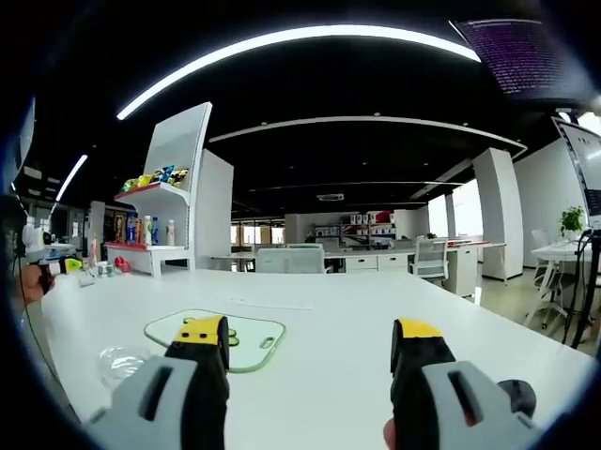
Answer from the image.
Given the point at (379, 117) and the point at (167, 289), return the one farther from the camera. The point at (379, 117)
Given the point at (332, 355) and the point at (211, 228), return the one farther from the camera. The point at (211, 228)
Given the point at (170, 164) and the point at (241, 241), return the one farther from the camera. The point at (241, 241)
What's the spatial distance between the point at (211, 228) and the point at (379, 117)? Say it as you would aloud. Three hundred eleven centimetres
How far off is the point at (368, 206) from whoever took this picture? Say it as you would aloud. Five hundred twenty-five centimetres
